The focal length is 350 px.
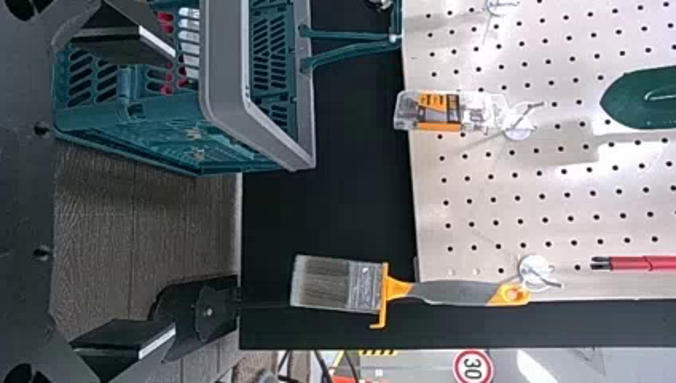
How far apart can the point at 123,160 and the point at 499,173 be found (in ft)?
1.569

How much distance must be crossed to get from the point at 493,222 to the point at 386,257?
0.167 metres

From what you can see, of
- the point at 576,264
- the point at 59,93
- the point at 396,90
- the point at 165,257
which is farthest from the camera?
the point at 396,90

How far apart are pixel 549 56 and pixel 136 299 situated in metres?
0.637

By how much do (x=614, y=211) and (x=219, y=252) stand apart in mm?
560

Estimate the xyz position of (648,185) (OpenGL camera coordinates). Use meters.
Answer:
(0.421, 0.005, -0.474)

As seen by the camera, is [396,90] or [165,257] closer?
[165,257]

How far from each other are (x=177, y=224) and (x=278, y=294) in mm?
213

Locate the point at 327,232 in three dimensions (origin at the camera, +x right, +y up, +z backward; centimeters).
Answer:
(-2.5, -6.8, -55.8)

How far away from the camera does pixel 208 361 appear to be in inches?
17.87

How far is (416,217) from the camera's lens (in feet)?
1.707

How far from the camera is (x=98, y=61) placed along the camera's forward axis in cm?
25.6

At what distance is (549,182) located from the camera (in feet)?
1.629

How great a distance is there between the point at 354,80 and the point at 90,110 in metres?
0.417

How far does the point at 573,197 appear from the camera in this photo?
0.487m

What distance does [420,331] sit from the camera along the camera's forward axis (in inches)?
20.07

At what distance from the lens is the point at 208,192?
19.03 inches

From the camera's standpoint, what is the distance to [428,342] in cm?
50.6

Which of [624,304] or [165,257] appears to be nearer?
[165,257]

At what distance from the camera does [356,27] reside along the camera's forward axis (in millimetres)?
584

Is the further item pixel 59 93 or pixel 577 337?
pixel 577 337

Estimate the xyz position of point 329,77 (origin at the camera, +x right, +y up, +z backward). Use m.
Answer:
(-0.024, 0.193, -0.593)

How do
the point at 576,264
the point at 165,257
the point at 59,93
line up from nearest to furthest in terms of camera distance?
the point at 59,93 → the point at 165,257 → the point at 576,264
